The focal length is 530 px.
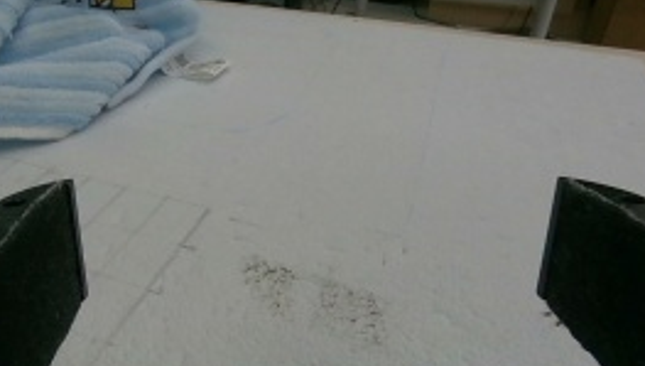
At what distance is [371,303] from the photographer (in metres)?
0.175

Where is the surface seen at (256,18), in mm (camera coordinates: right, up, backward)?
(-53, 130, -419)

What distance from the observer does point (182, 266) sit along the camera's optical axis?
0.181 m

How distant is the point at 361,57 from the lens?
35.6 cm

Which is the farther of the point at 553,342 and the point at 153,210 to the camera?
the point at 153,210

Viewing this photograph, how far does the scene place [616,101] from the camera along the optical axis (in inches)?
12.52

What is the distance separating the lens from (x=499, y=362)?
0.528 feet

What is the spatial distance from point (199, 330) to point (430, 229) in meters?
0.097

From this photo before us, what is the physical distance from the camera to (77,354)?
14.7cm

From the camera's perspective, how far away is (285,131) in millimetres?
266

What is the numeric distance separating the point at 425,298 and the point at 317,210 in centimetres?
5.6

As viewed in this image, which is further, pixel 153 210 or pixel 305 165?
pixel 305 165

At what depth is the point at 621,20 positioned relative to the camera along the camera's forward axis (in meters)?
1.974

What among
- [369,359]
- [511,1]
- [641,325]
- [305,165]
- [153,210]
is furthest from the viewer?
[511,1]

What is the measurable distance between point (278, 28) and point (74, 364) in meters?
0.306

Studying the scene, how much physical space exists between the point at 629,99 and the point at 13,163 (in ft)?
1.077

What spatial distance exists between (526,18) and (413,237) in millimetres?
2191

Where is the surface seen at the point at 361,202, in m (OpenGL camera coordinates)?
(0.015, -0.008, -0.220)

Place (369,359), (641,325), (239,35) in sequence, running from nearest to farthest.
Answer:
(641,325) → (369,359) → (239,35)

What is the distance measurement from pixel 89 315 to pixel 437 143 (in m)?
0.177

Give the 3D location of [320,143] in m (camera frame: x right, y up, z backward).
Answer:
(-0.002, 0.019, -0.259)

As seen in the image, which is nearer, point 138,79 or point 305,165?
point 305,165

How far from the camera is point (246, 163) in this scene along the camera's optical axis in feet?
0.784
